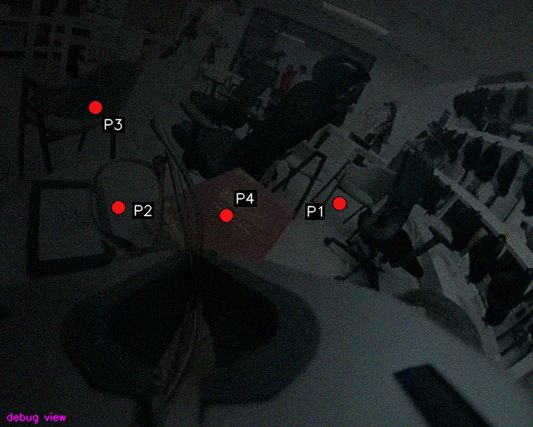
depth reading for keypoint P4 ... 0.357 meters
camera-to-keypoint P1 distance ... 2.809 meters
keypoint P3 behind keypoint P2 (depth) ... 0.218 meters
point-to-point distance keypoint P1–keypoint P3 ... 2.804 meters
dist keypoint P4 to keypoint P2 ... 0.185 meters
